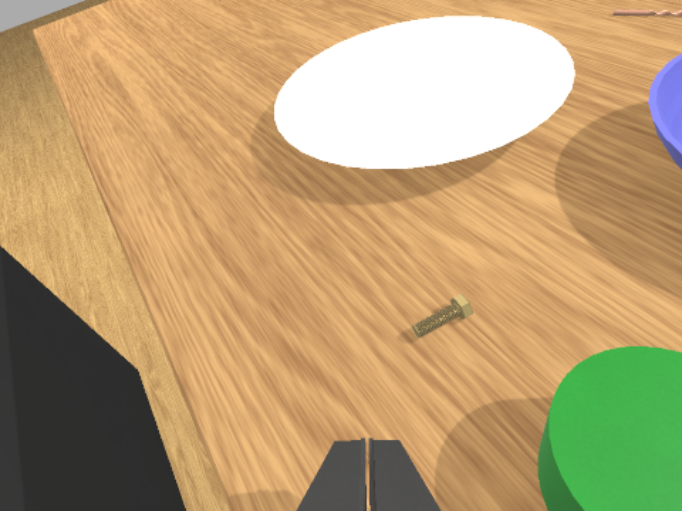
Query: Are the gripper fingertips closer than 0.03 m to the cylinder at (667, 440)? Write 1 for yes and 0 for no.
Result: 0
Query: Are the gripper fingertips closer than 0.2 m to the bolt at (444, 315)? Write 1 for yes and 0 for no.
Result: 1
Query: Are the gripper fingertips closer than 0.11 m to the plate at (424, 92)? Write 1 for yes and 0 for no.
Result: 0
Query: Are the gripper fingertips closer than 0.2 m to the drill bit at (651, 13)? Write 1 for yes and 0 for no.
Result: 0
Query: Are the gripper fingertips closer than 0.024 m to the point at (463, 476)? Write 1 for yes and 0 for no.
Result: 0
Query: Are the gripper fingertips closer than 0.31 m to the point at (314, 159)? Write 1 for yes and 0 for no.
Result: 1
